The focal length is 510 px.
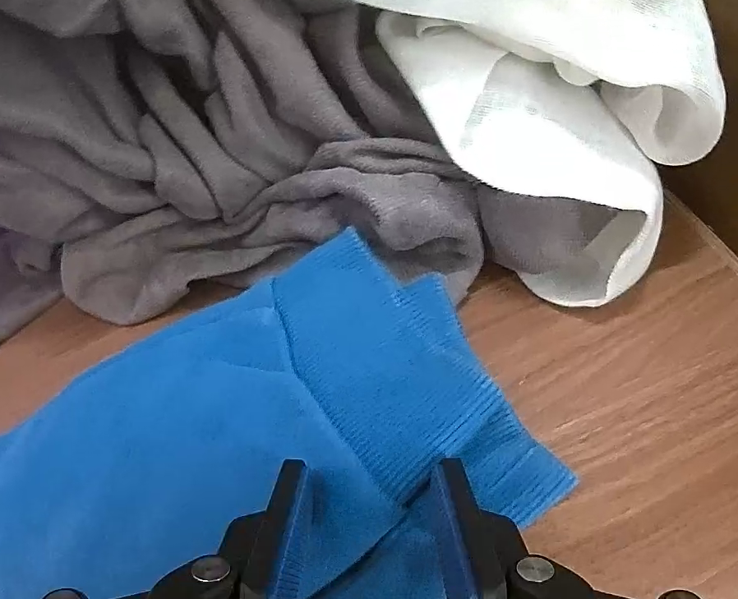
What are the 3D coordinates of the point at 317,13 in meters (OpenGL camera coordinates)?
(-0.016, 0.094, -0.148)

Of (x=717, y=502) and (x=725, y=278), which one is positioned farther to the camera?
(x=725, y=278)

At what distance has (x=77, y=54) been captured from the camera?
0.160 metres

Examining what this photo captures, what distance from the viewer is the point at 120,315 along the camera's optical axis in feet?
0.764

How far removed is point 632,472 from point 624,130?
9.3 centimetres

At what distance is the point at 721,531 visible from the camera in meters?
0.092

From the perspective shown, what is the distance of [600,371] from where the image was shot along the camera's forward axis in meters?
0.140

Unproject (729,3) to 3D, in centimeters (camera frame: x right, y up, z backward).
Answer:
(10.1, 8.6, -9.8)

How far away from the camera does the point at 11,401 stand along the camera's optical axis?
234 millimetres

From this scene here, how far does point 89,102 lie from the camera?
167 millimetres

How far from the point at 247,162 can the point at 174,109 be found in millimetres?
41

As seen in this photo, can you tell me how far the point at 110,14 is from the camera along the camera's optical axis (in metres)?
0.140

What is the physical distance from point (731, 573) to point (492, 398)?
0.260ft

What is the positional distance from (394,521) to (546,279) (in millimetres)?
91

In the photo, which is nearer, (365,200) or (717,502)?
(717,502)

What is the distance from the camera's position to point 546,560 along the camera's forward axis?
74 mm

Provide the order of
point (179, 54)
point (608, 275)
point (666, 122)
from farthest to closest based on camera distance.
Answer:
point (179, 54) → point (608, 275) → point (666, 122)

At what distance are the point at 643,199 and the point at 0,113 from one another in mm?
217

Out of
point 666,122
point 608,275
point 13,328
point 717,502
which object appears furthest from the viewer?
point 13,328

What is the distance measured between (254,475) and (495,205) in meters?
0.103

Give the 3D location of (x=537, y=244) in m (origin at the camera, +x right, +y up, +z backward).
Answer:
(0.051, 0.017, -0.148)

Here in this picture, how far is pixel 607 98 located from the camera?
0.404 ft

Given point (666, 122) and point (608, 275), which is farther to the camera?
point (608, 275)
